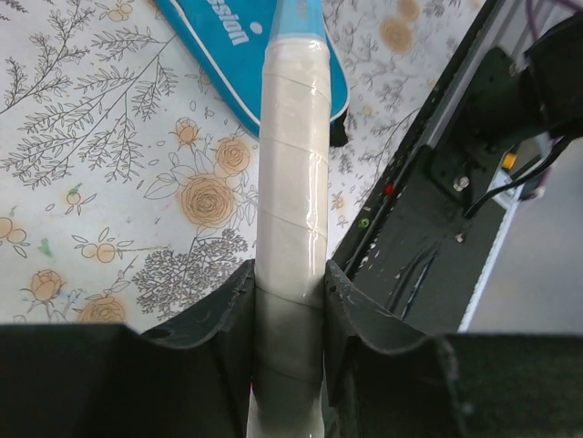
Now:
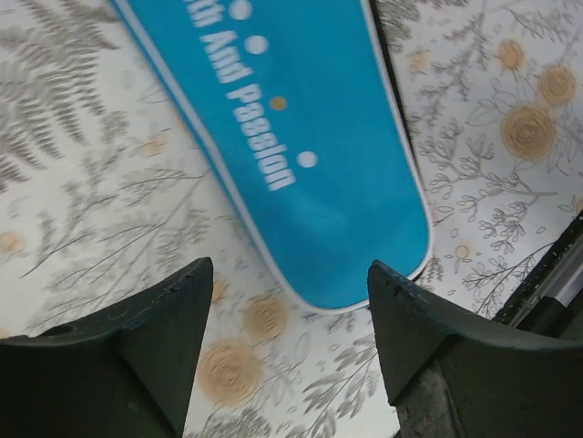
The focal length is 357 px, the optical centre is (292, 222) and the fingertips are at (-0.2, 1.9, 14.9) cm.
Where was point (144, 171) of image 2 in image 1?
[114, 32]
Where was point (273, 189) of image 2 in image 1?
[235, 43]
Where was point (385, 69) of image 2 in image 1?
out of view
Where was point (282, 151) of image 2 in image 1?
[236, 19]
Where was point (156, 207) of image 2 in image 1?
[128, 63]
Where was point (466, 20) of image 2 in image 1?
out of view
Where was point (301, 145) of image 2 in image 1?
[251, 17]
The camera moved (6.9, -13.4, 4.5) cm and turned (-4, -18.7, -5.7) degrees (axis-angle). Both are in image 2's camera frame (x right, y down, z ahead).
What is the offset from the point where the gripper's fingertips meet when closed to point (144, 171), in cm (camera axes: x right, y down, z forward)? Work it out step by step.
Same point in image 1: (114, 32)
Lens distortion: small
Corrected for the turn = (114, 32) rotated by (4, 18.7, 5.7) degrees = (258, 8)
Parallax in y = 8 − 171 = -163 px
Pixels from centre = 8 − 222 = -214 px
Depth = (focal length × move down − pixels from centre × move ahead) ÷ parallax = (357 × (-13.4) − (-214) × 4.5) ÷ (-163) = (-4783.8 − (-963)) ÷ (-163) = -3820.8 ÷ (-163) = 23.4 cm
Right of the camera = (x − centre x) × depth ÷ focal length = (144 − 292) × 23.4 ÷ 357 = -9.7 cm
Down from the camera = (y − centre y) × depth ÷ focal length = (171 − 222) × 23.4 ÷ 357 = -3.3 cm
Offset = (right, down, depth) − fingertips = (-9.7, -3.3, 23.4) − (-0.2, 1.9, 14.9) = (-9.5, -5.2, 8.5) cm
Is that point where the fingertips would close? no
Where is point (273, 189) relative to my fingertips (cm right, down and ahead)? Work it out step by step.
Same point in image 1: (235, 43)
Lens distortion: small
Corrected for the turn = (235, 43) rotated by (4, 18.7, 5.7) degrees = (373, 9)
Parallax in y = 9 − 189 = -180 px
Pixels from centre = 9 − 222 = -213 px
Depth = (focal length × move down − pixels from centre × move ahead) ÷ parallax = (357 × (-13.4) − (-213) × 4.5) ÷ (-180) = (-4783.8 − (-958.5)) ÷ (-180) = -3825.3 ÷ (-180) = 21.3 cm
Right of the camera = (x − centre x) × depth ÷ focal length = (273 − 292) × 21.3 ÷ 357 = -1.1 cm
Down from the camera = (y − centre y) × depth ÷ focal length = (189 − 222) × 21.3 ÷ 357 = -2.0 cm
Offset = (right, down, depth) − fingertips = (-1.1, -2.0, 21.3) − (-0.2, 1.9, 14.9) = (-0.9, -3.9, 6.4) cm
Is that point where the fingertips would close? no
